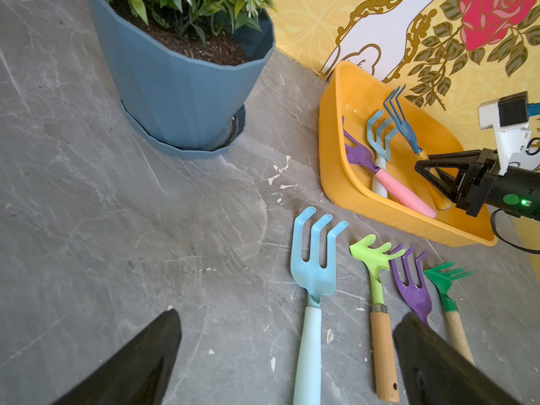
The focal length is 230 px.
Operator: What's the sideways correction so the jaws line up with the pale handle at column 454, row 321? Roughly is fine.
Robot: Seen from the wrist camera, the pale handle at column 454, row 321 is offset from the fingertips by 25 centimeters right.
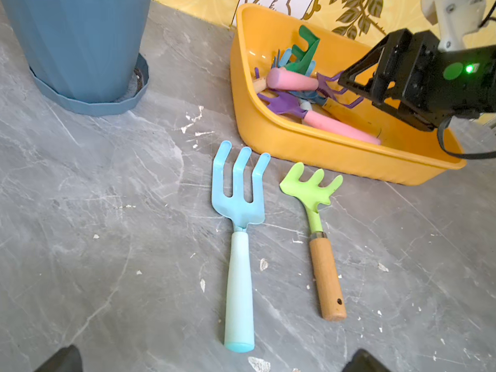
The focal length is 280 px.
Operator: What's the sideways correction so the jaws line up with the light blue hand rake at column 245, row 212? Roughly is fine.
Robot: Seen from the wrist camera, the light blue hand rake at column 245, row 212 is offset from the fingertips by 4 centimeters right.
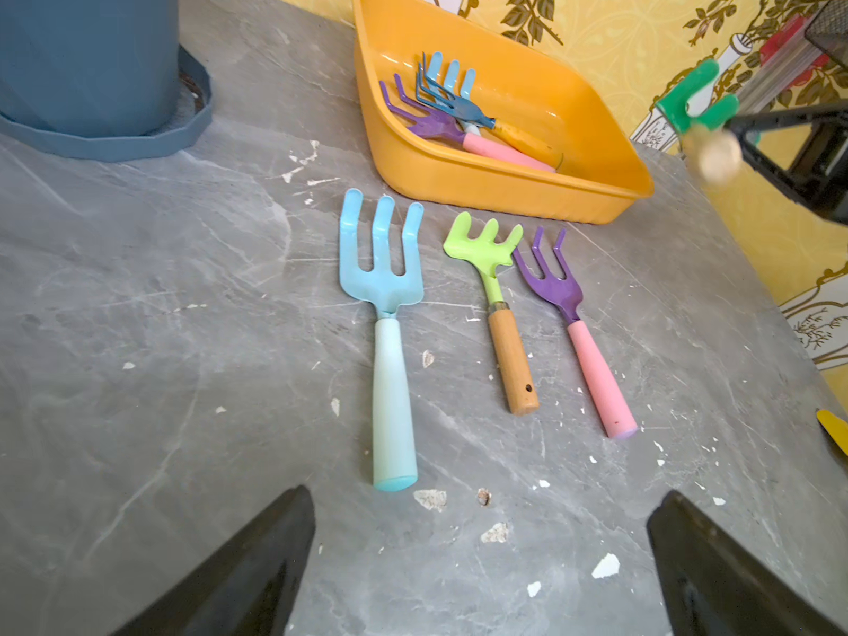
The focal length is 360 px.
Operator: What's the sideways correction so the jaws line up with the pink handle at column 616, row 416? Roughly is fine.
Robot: Seen from the wrist camera, the pink handle at column 616, row 416 is offset from the fingertips by 12 centimeters right.
